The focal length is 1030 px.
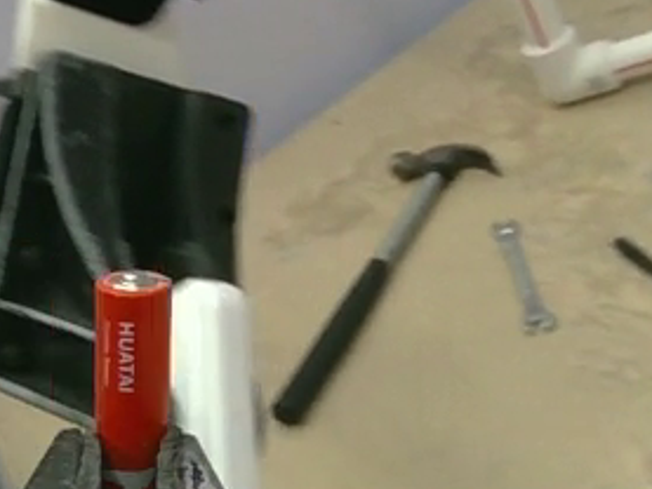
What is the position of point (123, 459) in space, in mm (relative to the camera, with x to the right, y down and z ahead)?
(-25, 26, 122)

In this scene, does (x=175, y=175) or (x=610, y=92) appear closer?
(x=175, y=175)

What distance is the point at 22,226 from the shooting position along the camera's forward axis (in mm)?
292

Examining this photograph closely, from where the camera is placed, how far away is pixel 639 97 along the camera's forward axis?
69.0 cm

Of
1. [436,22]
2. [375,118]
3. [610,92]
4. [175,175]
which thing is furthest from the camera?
[436,22]

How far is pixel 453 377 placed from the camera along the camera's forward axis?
56.2 centimetres

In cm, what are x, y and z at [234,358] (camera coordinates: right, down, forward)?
(-2.4, 2.9, 25.7)

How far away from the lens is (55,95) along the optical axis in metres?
0.285

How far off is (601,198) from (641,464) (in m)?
0.201

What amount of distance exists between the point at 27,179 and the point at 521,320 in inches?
13.55

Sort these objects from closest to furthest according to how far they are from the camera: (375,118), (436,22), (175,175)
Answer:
(175,175) < (375,118) < (436,22)

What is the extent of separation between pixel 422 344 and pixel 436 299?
0.037 meters

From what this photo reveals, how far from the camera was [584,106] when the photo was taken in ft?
2.326

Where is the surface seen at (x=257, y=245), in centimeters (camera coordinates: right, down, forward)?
(-5.3, 0.1, 76.1)

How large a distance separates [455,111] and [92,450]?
68.2 cm

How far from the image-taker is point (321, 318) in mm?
656

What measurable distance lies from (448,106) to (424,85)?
0.052 metres

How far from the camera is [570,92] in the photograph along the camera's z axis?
71.1 cm

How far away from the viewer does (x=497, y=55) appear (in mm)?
826

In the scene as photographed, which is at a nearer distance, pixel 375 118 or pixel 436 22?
pixel 375 118

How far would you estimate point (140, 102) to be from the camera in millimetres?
309

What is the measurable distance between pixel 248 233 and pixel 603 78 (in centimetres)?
26.8
